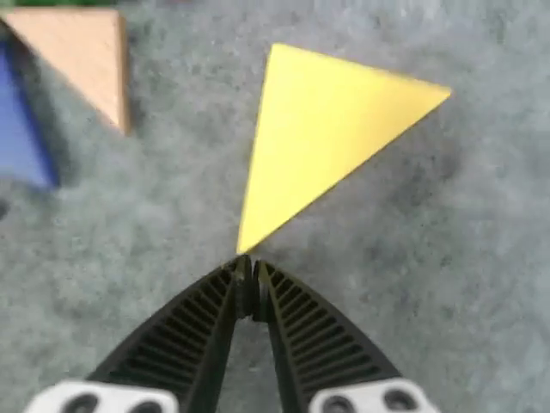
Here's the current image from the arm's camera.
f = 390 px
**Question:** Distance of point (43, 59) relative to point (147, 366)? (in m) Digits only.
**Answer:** 0.097

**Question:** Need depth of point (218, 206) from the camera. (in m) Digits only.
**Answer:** 0.129

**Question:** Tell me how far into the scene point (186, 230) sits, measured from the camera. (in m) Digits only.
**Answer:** 0.127

